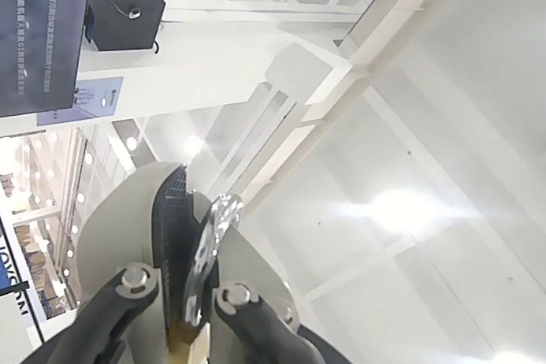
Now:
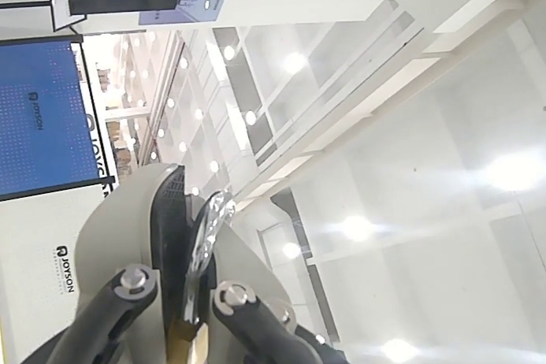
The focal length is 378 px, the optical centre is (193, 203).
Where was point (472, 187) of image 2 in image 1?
[370, 229]
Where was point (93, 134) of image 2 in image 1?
out of view
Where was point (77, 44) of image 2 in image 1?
out of view
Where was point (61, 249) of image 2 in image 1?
out of view
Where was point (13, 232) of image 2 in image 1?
out of view
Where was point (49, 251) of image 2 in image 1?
out of view
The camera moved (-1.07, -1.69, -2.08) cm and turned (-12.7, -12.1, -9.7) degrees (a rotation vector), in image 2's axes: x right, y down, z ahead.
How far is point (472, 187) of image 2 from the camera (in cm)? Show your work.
Match in image 1: (370, 229)
Lens distortion: too large to triangulate
Depth by eye ≈ 563.3 cm
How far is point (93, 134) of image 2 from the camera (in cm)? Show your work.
Match in image 1: out of view, so can't triangulate
Depth by eye ≈ 350.1 cm
